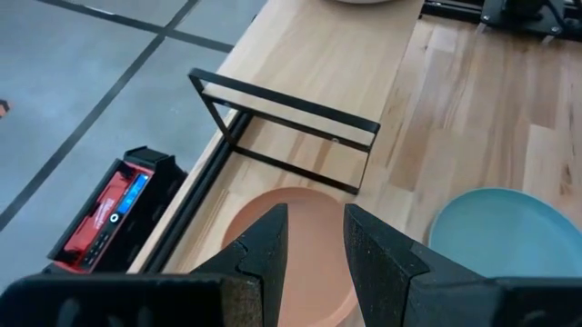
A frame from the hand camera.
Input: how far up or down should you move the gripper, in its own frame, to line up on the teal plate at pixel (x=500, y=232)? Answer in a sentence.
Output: Move the gripper 15.2 cm down.
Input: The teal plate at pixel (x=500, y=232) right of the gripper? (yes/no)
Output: Yes
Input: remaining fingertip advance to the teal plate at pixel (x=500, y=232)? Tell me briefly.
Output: Roughly 22.7 cm.
